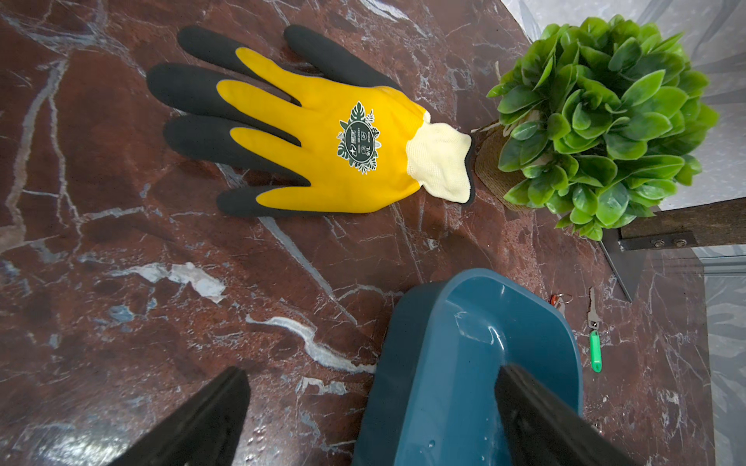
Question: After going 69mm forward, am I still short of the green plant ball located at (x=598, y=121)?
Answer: Yes.

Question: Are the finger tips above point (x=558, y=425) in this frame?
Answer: Yes.

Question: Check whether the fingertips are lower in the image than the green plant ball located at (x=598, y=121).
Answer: Yes.

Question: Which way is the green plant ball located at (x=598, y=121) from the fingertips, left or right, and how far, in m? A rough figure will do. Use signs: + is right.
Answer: 0.14

